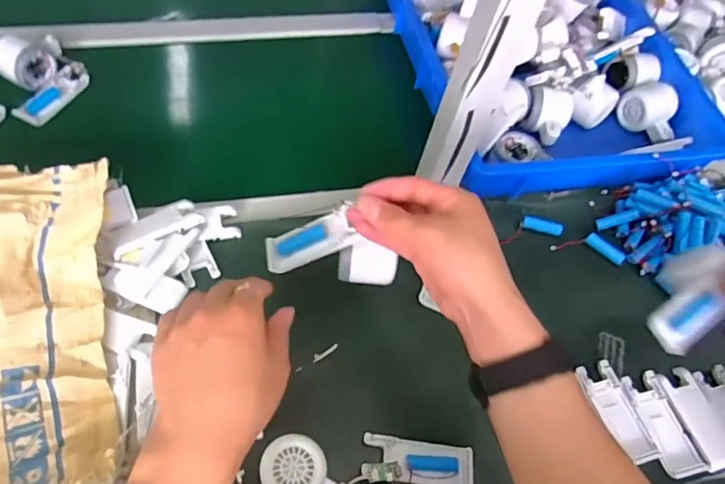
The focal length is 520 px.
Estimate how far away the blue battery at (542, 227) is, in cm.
64.1
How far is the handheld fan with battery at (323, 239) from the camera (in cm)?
48.3
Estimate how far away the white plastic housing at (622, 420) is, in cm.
53.6
